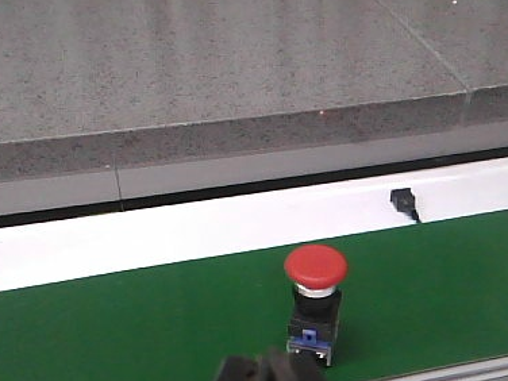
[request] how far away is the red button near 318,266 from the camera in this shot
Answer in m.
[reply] 0.402 m.
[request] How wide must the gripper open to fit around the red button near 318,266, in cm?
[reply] 3.9 cm.
